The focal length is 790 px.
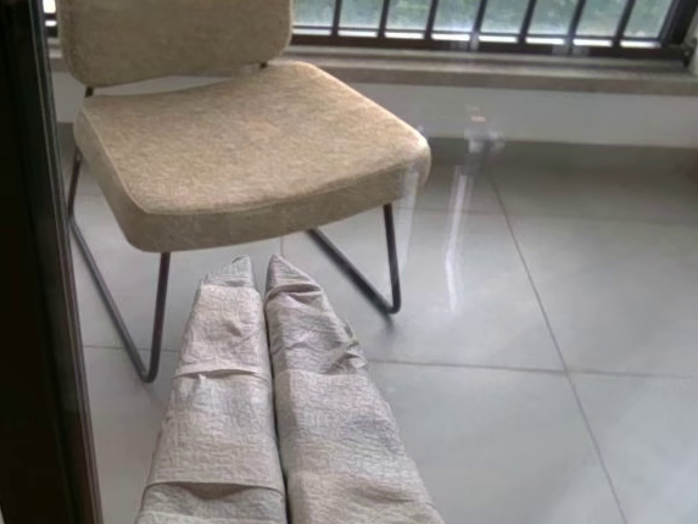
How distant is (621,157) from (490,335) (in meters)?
0.76

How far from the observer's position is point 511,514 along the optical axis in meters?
1.34

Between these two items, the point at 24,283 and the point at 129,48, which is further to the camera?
the point at 129,48

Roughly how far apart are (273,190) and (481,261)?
2.163 ft

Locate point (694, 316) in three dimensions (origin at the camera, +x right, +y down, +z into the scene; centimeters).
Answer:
(68.8, 11.9, 177.2)

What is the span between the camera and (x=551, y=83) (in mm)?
2064

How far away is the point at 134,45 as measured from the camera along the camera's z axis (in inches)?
60.78

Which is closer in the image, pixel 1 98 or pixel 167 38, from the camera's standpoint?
pixel 1 98

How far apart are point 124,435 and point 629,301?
42.28 inches

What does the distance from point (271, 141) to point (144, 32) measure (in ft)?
1.17

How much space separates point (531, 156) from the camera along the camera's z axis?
2.15 m

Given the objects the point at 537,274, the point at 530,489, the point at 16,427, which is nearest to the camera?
the point at 16,427

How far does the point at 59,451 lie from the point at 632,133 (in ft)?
5.88

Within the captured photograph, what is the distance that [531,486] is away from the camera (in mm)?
1389

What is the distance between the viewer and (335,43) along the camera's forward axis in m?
2.04

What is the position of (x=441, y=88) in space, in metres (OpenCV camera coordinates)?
(0.212, -0.409, 2.046)

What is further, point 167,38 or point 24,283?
point 167,38

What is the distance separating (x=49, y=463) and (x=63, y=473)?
0.02 m

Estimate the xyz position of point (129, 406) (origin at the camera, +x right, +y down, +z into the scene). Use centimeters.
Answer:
(-39.7, 26.6, 140.2)

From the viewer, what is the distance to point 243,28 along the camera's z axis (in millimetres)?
1633

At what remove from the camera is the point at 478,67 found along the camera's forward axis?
6.655 feet

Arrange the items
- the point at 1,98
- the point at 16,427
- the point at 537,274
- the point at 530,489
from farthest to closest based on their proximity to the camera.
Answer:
the point at 537,274 > the point at 530,489 > the point at 16,427 > the point at 1,98

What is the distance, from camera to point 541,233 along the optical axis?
192.3 centimetres
